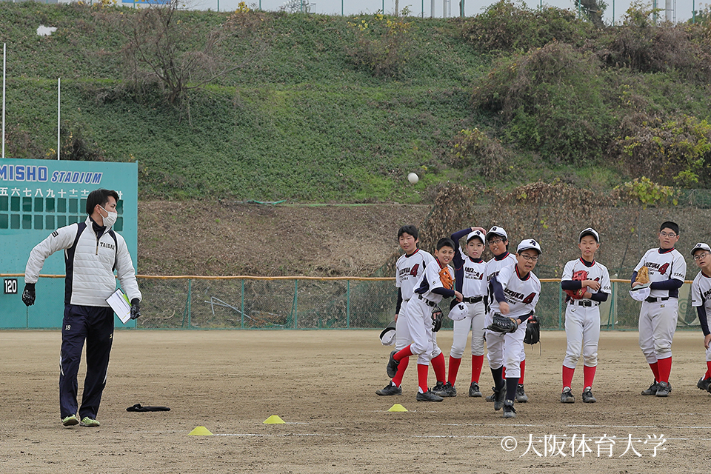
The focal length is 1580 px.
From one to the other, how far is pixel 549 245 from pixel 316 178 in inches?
687

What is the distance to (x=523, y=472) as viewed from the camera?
10.4 metres

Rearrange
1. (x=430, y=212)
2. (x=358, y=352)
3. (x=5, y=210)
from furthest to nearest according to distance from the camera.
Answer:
(x=430, y=212)
(x=5, y=210)
(x=358, y=352)

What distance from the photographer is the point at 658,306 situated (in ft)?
66.5

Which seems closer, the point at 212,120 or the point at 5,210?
the point at 5,210

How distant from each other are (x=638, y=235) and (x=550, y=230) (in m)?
4.65

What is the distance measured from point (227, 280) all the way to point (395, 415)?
119 feet

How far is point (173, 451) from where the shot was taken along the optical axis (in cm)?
1196

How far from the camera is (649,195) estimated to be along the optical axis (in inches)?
2542

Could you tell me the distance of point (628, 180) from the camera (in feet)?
253

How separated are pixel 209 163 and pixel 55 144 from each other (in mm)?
7215

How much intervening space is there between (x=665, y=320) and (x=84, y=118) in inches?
2267

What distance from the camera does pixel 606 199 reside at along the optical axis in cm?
6219

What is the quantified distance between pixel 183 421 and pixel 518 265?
3956 millimetres

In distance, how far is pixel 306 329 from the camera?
170 ft

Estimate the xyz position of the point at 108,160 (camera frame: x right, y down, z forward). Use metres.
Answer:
(-11.06, -3.43, 70.75)

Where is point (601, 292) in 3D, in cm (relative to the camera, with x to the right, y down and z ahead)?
(290, 65, 1859)

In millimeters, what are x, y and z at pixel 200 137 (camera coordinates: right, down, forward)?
(-7499, -4814, 76375)

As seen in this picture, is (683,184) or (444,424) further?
(683,184)

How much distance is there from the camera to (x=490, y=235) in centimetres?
1809

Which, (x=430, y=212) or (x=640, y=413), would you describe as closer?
(x=640, y=413)

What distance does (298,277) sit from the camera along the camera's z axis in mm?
51531

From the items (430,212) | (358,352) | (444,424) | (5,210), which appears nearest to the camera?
(444,424)
